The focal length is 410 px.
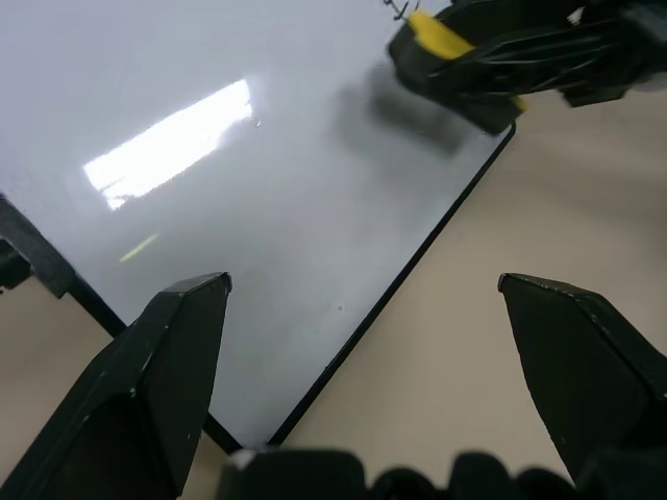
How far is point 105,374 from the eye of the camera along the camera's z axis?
0.197 feet

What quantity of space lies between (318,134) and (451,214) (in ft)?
0.328

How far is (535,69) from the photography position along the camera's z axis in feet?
0.502

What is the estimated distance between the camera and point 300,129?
183 millimetres

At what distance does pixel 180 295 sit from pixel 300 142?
4.77 inches

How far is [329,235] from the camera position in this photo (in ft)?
0.624

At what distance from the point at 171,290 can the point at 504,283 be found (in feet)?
0.263

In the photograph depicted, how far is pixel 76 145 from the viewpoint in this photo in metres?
0.127

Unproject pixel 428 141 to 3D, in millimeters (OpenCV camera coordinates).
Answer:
(53, -62, 230)

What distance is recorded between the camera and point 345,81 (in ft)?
0.649

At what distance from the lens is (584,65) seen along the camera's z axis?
15.5cm

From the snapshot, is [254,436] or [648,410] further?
[254,436]

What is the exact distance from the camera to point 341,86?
19.7 centimetres

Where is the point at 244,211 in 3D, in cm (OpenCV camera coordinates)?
(-3.5, -1.6, 16.4)

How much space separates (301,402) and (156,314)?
0.120 meters

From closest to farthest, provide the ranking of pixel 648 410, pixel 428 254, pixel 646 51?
pixel 648 410 → pixel 646 51 → pixel 428 254

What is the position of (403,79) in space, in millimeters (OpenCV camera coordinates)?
(29, -71, 168)

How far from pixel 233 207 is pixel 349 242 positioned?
0.061 m

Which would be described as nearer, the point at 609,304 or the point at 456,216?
the point at 609,304

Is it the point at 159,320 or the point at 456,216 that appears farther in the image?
the point at 456,216

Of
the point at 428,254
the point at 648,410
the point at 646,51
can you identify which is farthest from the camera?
the point at 428,254

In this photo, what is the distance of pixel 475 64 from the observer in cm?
15.0

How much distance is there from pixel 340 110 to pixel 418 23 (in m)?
0.052
